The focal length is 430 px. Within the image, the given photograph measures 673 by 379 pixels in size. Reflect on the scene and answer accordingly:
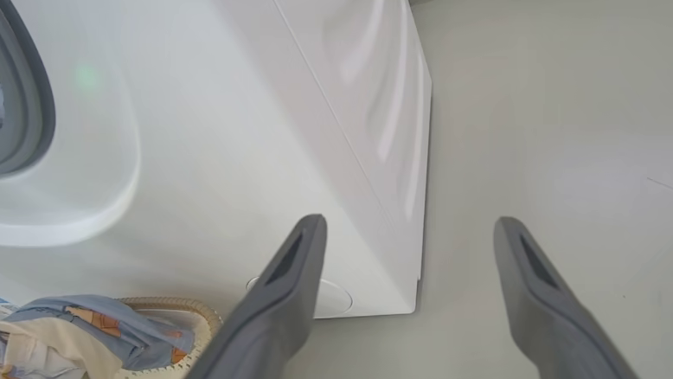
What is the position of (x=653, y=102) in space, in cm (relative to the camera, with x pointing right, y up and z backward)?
(39.1, 10.6, -47.0)

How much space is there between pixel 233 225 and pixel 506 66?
1.597 feet

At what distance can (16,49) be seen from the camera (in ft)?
0.88

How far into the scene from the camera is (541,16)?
65.5 centimetres

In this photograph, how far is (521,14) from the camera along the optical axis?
0.68m

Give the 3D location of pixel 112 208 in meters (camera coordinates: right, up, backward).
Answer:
(-0.182, -0.015, -0.373)

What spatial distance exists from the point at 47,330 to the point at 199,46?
0.27 metres

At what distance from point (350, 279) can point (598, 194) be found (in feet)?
0.94

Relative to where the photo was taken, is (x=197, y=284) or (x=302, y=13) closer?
(x=302, y=13)

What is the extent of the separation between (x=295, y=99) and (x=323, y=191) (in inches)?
2.78

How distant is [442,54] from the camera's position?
2.309 feet

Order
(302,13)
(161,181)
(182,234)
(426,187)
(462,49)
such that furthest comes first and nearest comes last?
1. (462,49)
2. (426,187)
3. (182,234)
4. (161,181)
5. (302,13)

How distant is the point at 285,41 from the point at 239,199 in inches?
4.95

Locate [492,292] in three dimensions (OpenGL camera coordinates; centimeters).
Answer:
(16.0, -10.6, -42.9)

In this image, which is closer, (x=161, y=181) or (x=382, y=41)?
(x=161, y=181)

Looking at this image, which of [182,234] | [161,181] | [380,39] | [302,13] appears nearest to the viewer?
[302,13]

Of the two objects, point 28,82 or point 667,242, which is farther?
point 667,242

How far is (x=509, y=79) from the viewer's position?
603mm

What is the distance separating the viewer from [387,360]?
438mm

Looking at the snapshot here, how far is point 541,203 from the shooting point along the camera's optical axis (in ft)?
1.51

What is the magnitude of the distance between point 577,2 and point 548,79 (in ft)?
0.63

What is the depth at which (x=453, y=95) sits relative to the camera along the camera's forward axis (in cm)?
63.2

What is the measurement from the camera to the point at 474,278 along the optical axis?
0.45 meters
